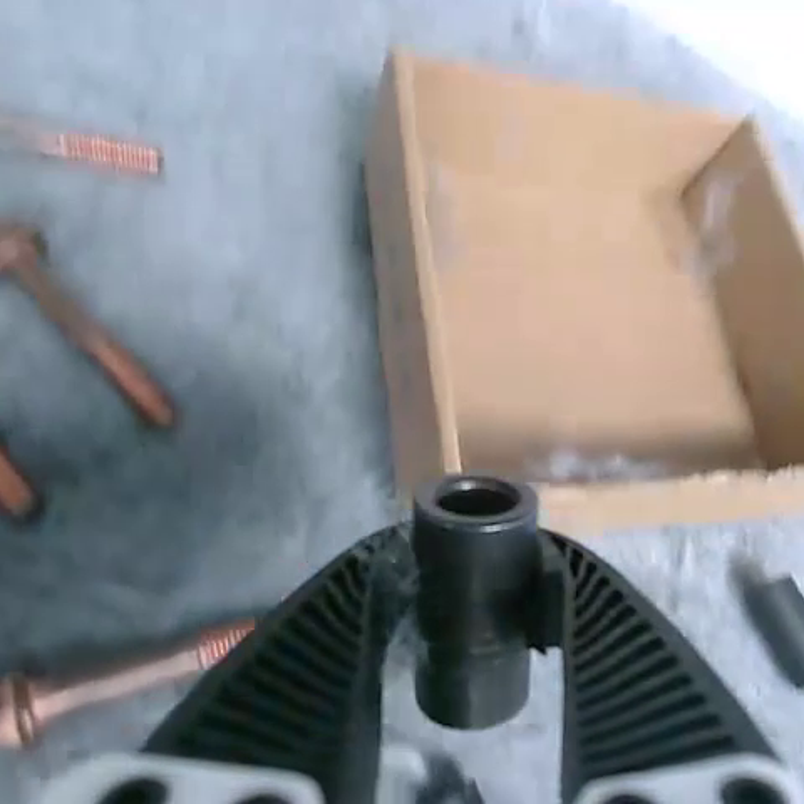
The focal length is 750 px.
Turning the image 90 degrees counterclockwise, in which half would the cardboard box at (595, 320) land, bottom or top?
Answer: top
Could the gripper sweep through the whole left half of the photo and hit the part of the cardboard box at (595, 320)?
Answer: no
